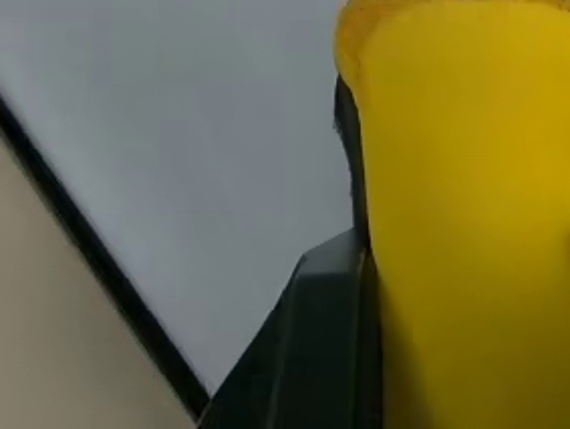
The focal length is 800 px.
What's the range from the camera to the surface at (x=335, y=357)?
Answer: 71 mm
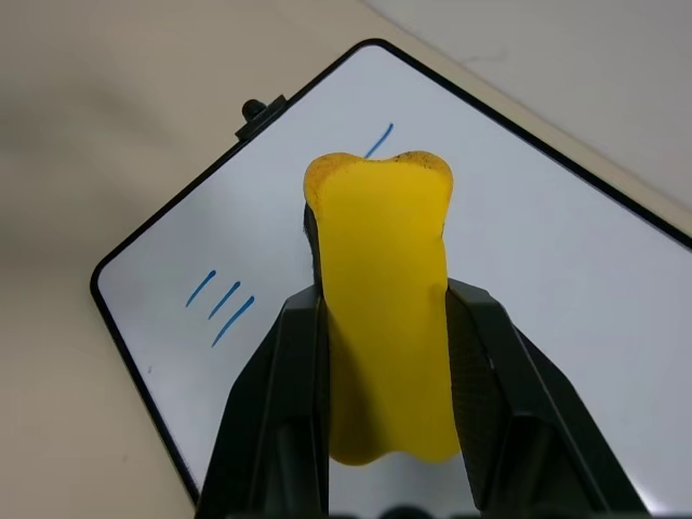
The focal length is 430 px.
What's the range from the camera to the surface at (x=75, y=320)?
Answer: 207 mm
